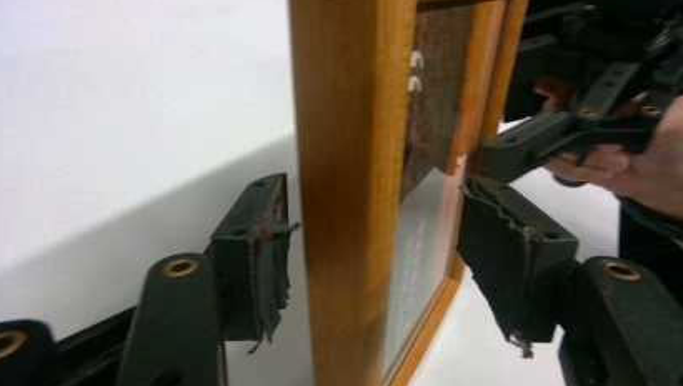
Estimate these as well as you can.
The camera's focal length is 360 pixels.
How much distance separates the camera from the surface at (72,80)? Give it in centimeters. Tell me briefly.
22.3cm.
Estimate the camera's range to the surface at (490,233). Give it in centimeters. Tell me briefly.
It's 8.7cm away.
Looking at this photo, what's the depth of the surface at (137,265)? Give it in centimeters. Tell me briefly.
It's about 16.6cm away.
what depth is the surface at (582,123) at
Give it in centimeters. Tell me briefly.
15.7cm.
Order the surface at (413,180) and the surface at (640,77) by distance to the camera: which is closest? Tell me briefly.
It's the surface at (413,180).
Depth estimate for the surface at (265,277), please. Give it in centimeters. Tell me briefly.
I'd estimate 7.9cm.
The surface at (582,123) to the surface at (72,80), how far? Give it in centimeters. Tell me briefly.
Straight line: 28.3cm.
